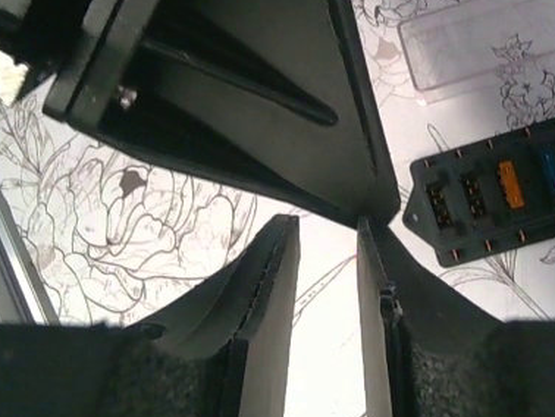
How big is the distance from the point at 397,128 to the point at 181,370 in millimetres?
251

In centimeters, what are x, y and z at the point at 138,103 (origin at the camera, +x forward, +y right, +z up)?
(12.7, -3.0, 2.3)

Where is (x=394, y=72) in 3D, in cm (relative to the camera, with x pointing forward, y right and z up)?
(28.4, 5.9, 6.9)

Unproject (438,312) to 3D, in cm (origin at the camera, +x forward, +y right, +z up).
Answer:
(8.4, 2.4, -1.5)

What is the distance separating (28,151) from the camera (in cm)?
34.6

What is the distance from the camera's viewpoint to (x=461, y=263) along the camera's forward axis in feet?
0.865

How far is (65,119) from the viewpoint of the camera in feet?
0.374

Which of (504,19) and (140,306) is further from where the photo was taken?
(140,306)

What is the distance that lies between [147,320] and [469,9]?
25.1 centimetres

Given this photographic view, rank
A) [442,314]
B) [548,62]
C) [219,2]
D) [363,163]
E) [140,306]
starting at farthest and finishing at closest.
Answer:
[140,306], [548,62], [363,163], [219,2], [442,314]

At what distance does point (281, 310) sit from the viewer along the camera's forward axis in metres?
0.109

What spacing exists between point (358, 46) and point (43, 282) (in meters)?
0.268

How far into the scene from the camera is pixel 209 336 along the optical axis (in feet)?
0.243

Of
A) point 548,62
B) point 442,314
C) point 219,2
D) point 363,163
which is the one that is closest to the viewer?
point 442,314

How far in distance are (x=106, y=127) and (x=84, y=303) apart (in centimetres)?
22.8

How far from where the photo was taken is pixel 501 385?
0.038 m

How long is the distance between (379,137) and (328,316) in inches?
6.44

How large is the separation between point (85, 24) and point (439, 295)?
0.254 ft

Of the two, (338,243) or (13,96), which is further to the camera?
(338,243)

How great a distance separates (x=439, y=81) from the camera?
0.907 feet

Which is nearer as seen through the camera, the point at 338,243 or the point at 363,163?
the point at 363,163

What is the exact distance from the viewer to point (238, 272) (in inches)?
4.05

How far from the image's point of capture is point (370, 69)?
28.8 centimetres
